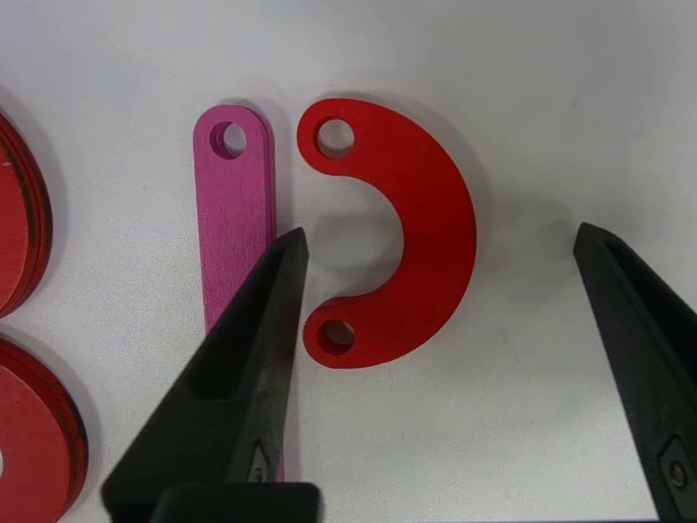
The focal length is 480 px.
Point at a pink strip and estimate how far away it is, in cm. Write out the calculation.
Pixel: (234, 217)
Edges: (197, 219), (276, 215)
Size in pixels = √((276 − 197)² + (219 − 215)²) = 79 px
Actual size ≈ 1.9 cm
Depth = focal length × actual size ÷ size in pixels = 480 × 1.9 ÷ 79 = 11.5 cm
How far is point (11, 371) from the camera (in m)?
0.130
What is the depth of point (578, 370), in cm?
12.7
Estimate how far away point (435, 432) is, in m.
0.134
